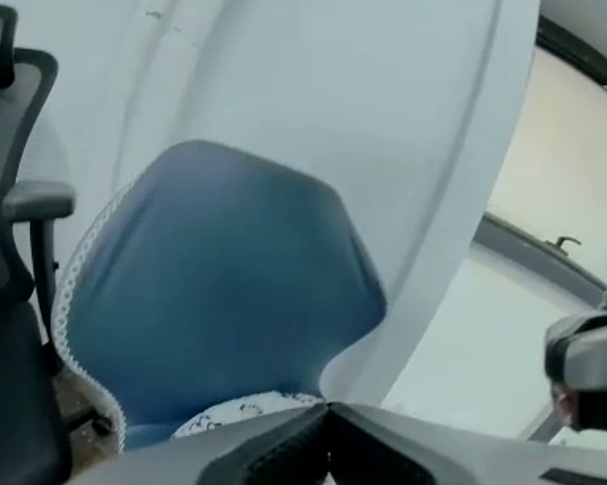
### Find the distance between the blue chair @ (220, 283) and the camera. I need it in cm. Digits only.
28.6

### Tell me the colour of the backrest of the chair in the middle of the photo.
The backrest is blue, with a slight teal tint.

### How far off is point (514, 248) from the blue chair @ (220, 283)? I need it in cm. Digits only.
86.7

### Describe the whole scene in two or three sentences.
A chair with a smooth, rounded back and a lacy-looking trim along one side stands in front of a pale wall, with part of an office chair with an armrest at the left edge. Dark gripper fingers stick up at the bottom centre, over a grey surface. At the right, there is a window-like opening with a handle on its frame, and part of a grey and black object at the edge.

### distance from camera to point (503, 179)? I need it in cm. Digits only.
66.9

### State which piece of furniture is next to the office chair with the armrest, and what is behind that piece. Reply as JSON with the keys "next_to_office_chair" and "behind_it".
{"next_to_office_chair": "a chair with a rounded back", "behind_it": "a wall"}

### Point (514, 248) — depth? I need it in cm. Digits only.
62.5

